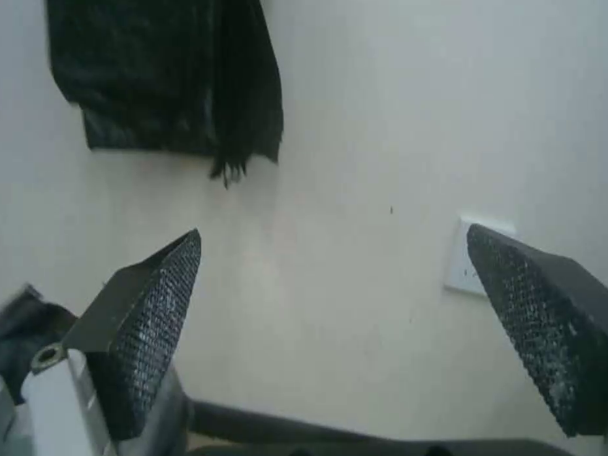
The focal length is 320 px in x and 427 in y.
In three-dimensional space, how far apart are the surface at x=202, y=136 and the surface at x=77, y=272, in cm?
32.1 centimetres
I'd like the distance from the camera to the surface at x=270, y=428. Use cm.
58.6 centimetres
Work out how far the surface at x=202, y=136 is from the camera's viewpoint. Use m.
0.430 metres
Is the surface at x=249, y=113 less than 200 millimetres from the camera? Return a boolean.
false
